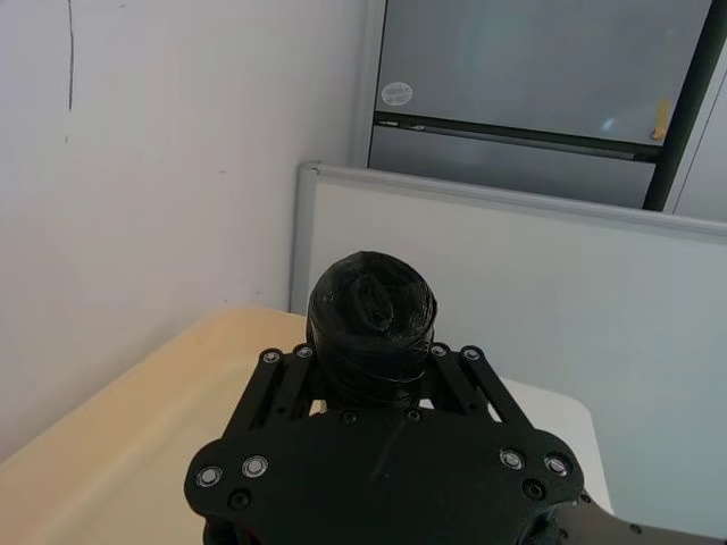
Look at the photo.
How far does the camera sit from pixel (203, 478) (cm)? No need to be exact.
Around 10cm.
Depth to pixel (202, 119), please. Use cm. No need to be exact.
Approximately 49cm.
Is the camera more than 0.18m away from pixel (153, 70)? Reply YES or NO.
YES
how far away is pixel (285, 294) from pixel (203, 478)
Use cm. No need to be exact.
Roughly 73cm.
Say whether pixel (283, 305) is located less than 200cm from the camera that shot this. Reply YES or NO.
YES
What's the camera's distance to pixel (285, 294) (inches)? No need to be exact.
Around 32in.
